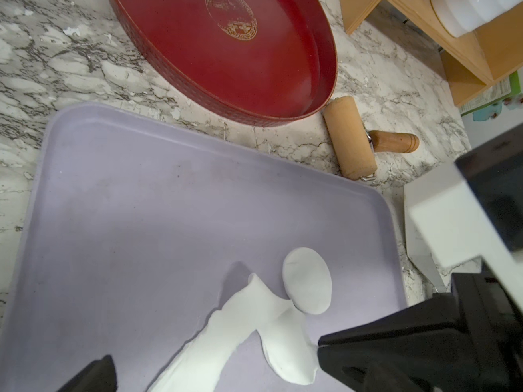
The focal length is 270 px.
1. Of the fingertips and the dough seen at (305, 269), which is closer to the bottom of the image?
The fingertips
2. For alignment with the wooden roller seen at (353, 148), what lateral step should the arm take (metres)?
Right 0.141m
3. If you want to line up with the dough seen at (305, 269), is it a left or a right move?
Right
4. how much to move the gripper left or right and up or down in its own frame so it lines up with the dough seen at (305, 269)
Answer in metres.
Right 0.069m / down 0.078m
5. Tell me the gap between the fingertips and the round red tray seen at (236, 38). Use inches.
Approx. 13.5in
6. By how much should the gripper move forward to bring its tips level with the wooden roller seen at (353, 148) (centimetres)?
Approx. 27.1cm
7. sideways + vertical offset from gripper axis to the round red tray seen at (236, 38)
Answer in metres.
Left 0.002m / up 0.126m
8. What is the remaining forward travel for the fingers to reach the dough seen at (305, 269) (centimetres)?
Approx. 16.4cm
